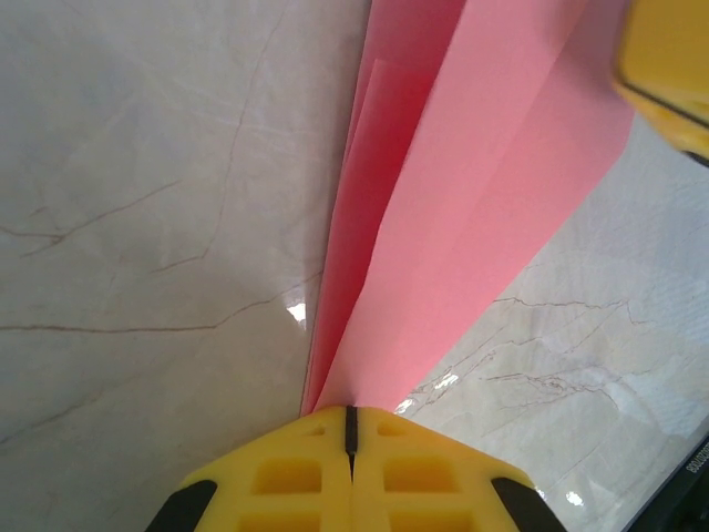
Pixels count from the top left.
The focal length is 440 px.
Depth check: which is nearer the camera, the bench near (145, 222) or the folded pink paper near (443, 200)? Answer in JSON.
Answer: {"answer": "bench"}
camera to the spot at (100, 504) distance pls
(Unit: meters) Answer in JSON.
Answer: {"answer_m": 0.068}
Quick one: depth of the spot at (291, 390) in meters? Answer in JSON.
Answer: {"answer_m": 0.084}
